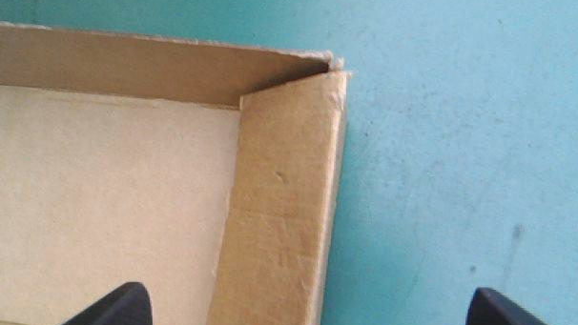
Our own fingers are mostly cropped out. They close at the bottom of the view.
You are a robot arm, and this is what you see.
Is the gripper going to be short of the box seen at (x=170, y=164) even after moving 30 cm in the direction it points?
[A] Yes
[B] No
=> [B] No
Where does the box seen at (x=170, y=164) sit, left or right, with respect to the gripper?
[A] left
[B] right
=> [A] left
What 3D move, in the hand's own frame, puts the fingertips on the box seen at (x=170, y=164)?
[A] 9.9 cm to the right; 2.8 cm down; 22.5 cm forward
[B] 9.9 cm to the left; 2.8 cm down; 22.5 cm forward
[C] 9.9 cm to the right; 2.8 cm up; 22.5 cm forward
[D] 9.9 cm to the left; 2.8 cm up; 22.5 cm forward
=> [B] 9.9 cm to the left; 2.8 cm down; 22.5 cm forward
